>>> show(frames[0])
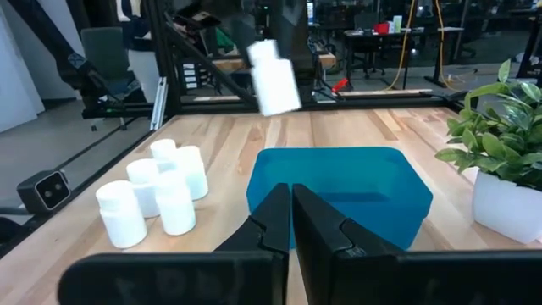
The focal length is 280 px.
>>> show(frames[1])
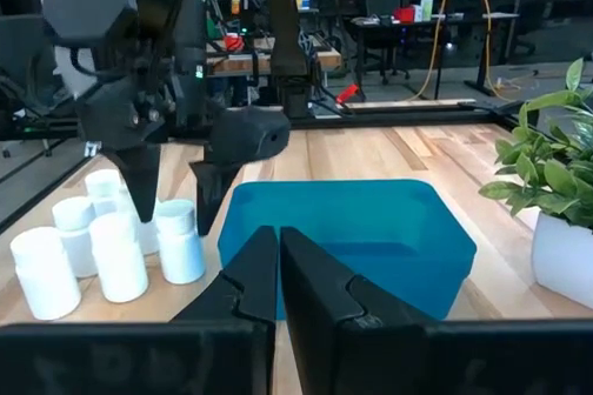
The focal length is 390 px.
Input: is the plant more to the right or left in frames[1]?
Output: right
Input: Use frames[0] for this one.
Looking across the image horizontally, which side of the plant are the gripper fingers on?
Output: left
